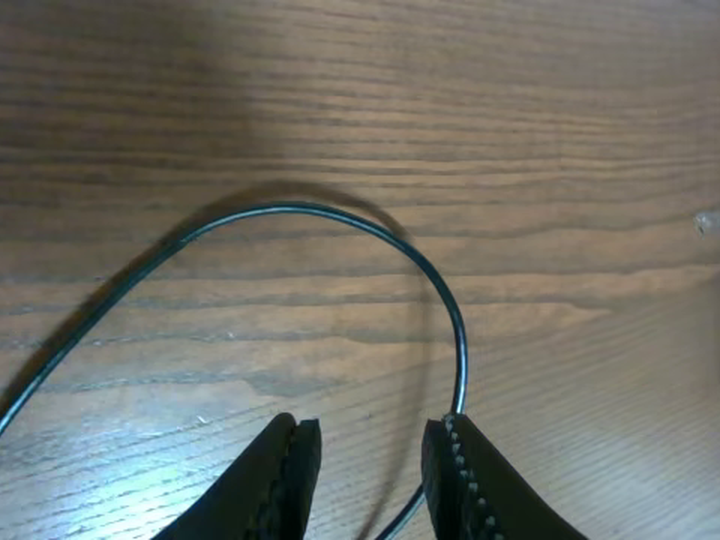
Prompt: Tell me if the surface at (302, 41) is farther away than the surface at (446, 125).
(1) Yes
(2) No
Response: (2)

Prompt: How far back from the lens is the surface at (14, 233)?
(1) 295 millimetres
(2) 78 millimetres
(3) 151 millimetres
Response: (3)

Prompt: What's the depth to the surface at (518, 503)?
(1) 142 millimetres
(2) 93 millimetres
(3) 40 millimetres
(4) 61 millimetres
Response: (4)

Prompt: i need the depth for the surface at (561, 56)
(1) 172 millimetres
(2) 112 millimetres
(3) 263 millimetres
Response: (3)

Prompt: Is the surface at (75, 294) nearer to the camera than the surface at (389, 117), or the other way round?
(1) the surface at (75, 294)
(2) the surface at (389, 117)
Response: (1)

Prompt: What is the distance between the surface at (14, 233) and the surface at (561, 56), measured point to point?
(1) 266 millimetres
(2) 386 millimetres
Response: (1)

